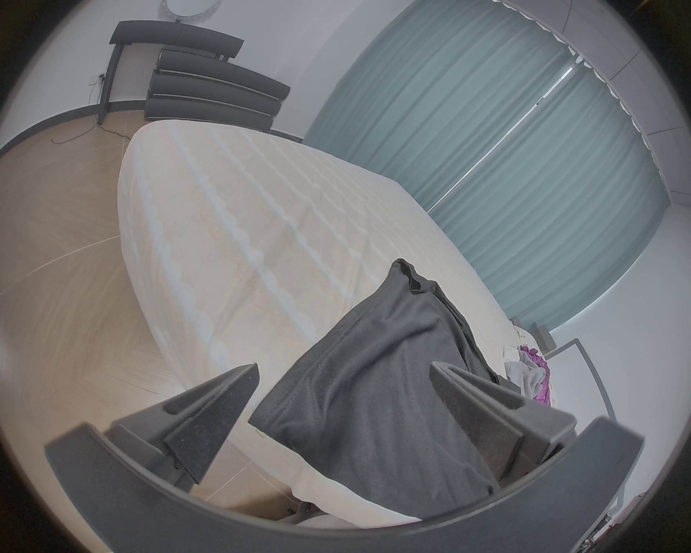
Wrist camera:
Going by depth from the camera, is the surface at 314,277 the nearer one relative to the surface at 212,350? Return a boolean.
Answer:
false
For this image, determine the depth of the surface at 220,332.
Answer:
approx. 5.0 inches
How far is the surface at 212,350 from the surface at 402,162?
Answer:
approx. 73.5 inches
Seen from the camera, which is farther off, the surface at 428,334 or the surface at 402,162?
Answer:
the surface at 402,162
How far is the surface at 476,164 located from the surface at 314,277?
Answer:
approx. 68.4 inches
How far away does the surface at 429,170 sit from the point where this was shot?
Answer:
approx. 55.2 inches
